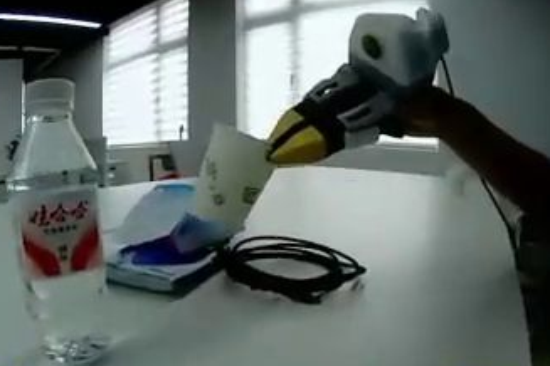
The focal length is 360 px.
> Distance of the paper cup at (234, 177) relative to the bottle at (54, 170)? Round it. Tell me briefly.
They're about 16 cm apart.
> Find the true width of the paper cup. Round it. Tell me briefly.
Something like 5 cm.
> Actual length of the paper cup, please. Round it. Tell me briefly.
8 cm.
